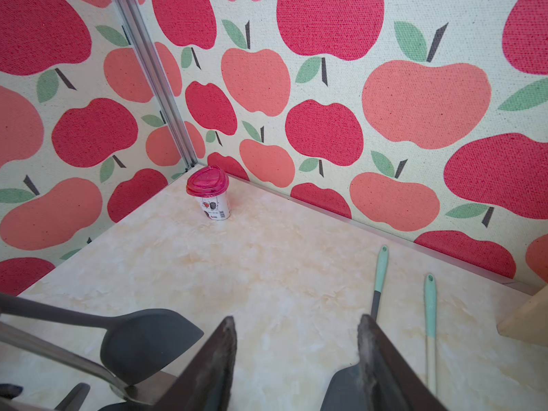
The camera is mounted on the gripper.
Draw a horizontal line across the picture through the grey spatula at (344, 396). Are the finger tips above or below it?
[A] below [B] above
B
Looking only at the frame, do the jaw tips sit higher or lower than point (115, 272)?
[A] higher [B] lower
B
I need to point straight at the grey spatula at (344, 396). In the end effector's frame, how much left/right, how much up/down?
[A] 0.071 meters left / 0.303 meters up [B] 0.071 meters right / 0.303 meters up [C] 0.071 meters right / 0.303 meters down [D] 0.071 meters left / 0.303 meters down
C
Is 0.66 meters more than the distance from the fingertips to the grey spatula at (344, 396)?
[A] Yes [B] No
A
